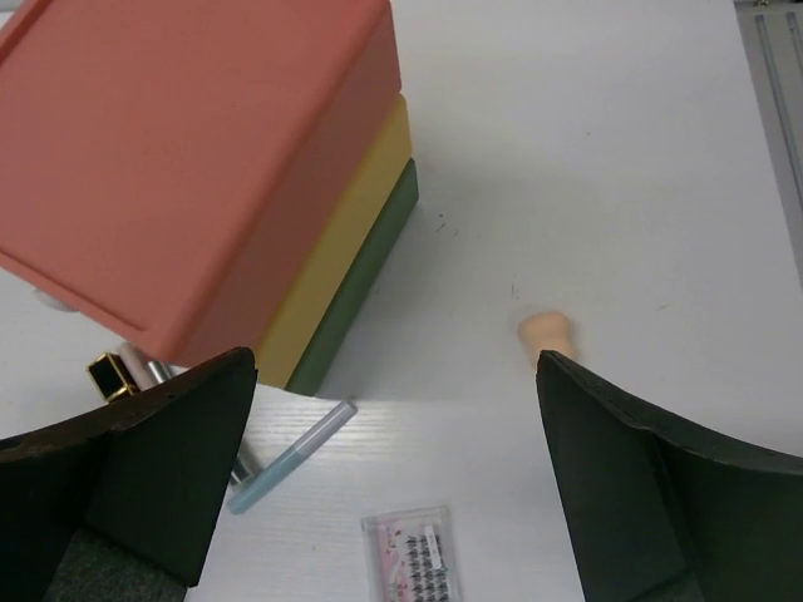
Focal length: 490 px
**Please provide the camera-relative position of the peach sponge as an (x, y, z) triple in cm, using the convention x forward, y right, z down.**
(37.4, 10.5, 2.8)

